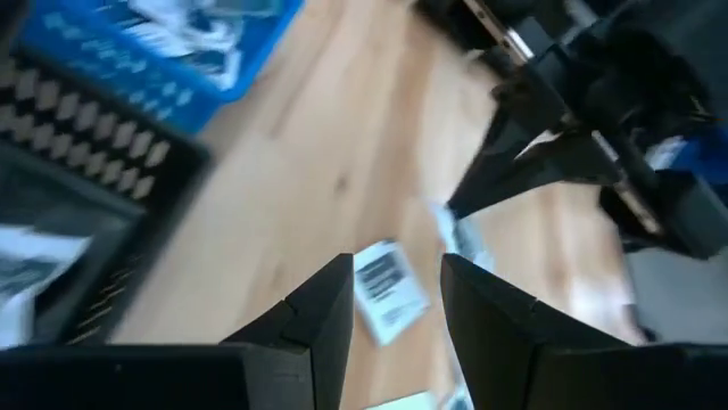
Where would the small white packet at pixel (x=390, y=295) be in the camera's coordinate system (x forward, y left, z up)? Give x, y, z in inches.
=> (9.5, -0.6, -2.2)
